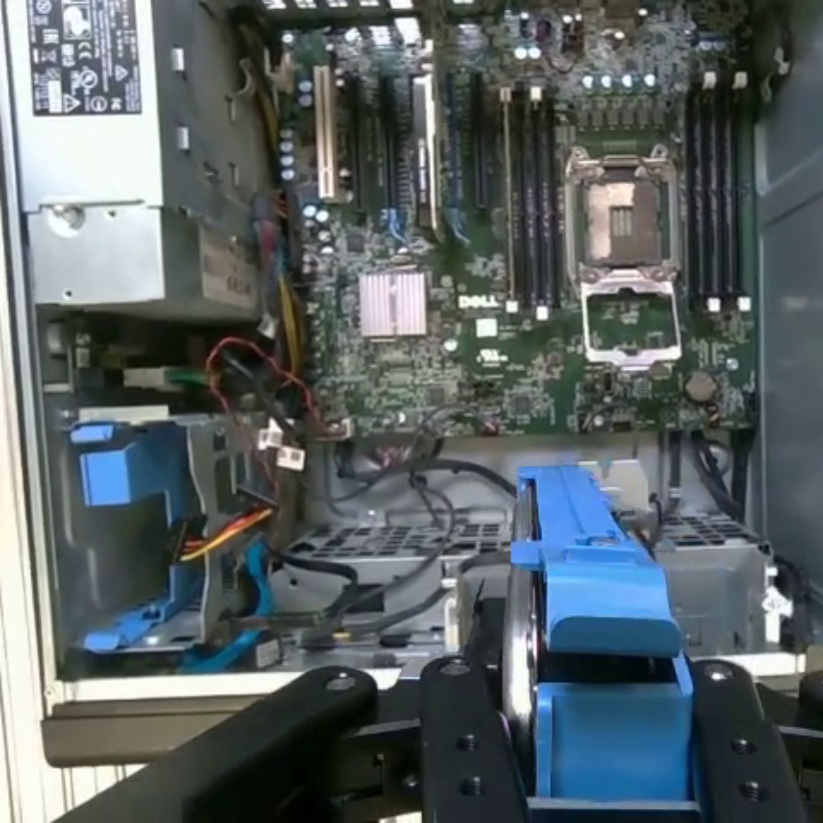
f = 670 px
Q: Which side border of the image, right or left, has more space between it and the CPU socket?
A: left
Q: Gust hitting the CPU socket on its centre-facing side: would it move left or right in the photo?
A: right
